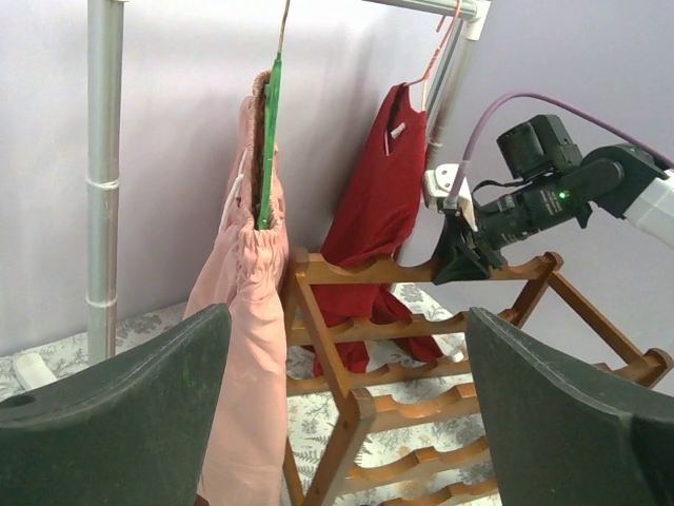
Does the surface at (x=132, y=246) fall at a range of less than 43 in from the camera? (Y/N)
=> Y
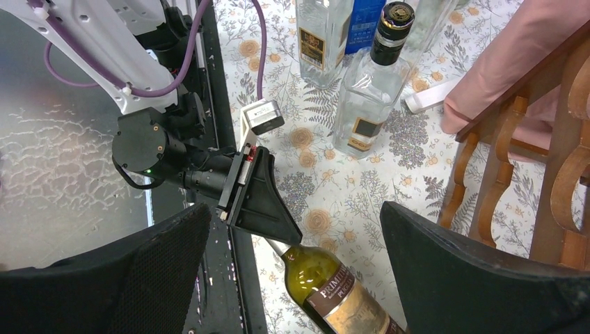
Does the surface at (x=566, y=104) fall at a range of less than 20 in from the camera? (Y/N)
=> Y
